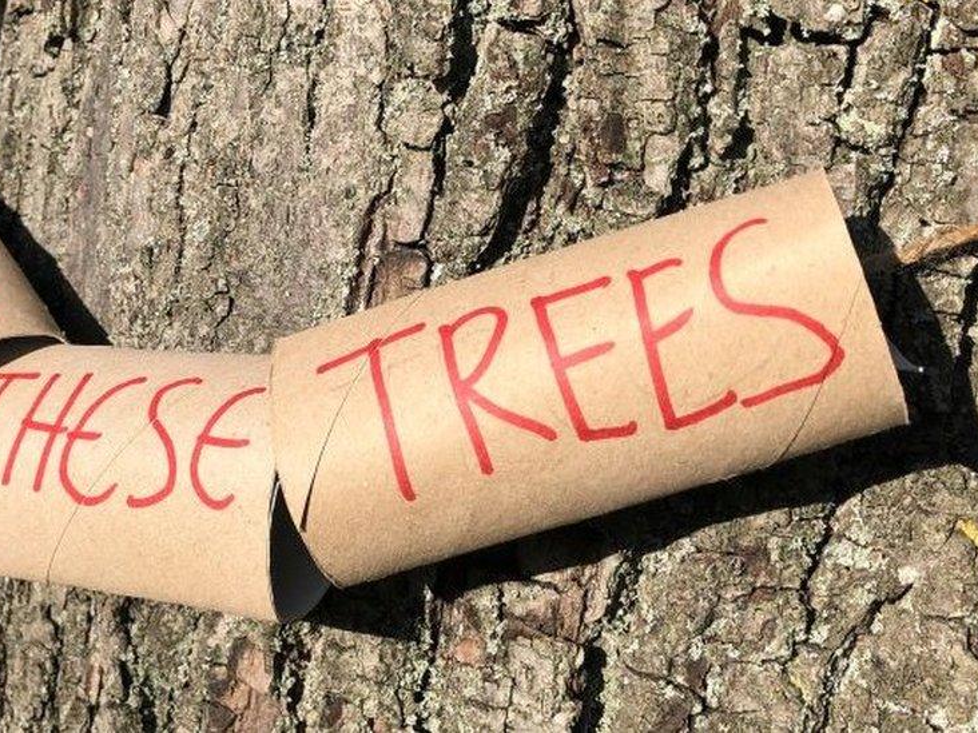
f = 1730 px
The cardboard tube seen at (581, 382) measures four centimetres across.
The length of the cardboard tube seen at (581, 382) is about ten centimetres.
